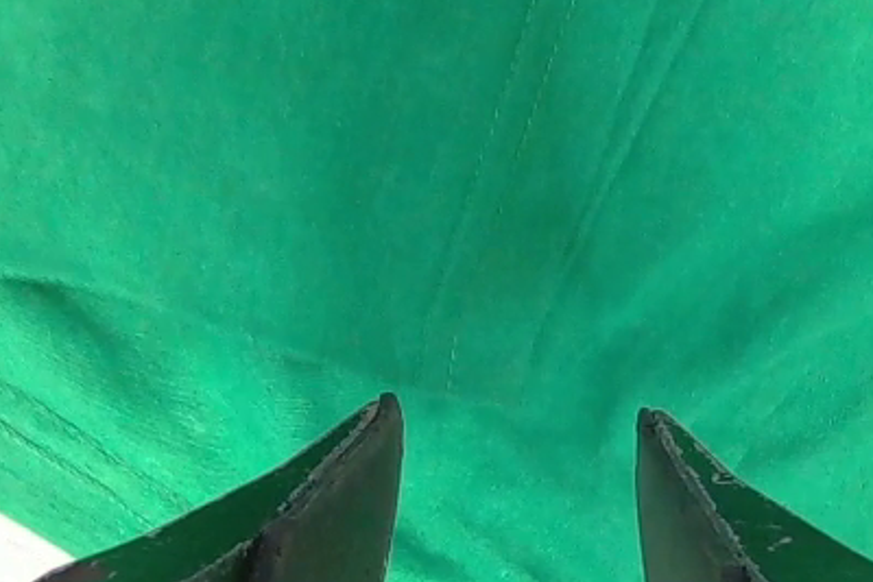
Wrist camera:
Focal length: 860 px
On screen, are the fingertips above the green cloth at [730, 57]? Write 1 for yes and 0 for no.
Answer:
0.
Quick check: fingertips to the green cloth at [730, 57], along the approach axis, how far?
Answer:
4.8 centimeters.
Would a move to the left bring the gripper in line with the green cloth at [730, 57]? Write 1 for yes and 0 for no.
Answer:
0
